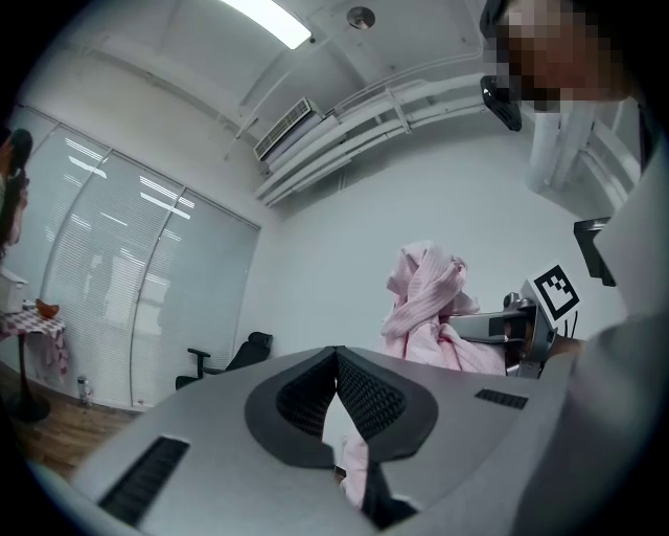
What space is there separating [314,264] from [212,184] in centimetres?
163.7

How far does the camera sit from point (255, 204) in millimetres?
1994

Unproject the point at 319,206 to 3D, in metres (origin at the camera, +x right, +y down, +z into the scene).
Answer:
(-0.156, -0.765, 1.841)

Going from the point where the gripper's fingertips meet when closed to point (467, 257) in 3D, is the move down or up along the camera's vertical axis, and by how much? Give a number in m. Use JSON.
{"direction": "up", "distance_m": 0.127}

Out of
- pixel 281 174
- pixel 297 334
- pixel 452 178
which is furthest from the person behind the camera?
pixel 281 174

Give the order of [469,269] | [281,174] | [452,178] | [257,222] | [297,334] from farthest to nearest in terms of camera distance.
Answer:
1. [257,222]
2. [281,174]
3. [297,334]
4. [452,178]
5. [469,269]

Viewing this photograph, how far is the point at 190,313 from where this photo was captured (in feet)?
4.149

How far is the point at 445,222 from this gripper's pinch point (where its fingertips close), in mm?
1157

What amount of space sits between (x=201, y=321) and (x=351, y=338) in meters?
1.545

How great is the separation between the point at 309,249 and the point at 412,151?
1477 millimetres

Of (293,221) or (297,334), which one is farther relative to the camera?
(293,221)

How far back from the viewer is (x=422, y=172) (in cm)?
111.6

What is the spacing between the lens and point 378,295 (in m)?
1.052

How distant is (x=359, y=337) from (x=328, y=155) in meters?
1.674

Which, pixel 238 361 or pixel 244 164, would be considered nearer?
pixel 238 361

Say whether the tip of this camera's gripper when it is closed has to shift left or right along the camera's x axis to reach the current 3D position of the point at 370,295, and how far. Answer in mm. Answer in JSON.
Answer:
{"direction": "right", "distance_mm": 265}

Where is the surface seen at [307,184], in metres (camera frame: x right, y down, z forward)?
(-0.308, -1.075, 1.847)

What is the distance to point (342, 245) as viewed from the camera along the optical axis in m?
1.410

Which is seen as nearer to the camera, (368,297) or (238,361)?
(368,297)

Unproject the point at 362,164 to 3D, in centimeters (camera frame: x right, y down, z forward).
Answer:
(35.2, -122.5, 163.1)

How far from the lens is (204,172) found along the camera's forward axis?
144.2cm

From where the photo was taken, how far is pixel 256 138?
168.7 cm

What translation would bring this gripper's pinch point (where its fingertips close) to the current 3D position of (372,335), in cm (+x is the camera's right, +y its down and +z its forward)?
(26.1, 38.6, 87.2)

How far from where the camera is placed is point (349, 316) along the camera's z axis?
3.735ft

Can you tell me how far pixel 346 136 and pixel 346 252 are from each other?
3.759 feet

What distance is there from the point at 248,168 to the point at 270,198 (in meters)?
0.627

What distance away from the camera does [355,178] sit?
63.49 inches
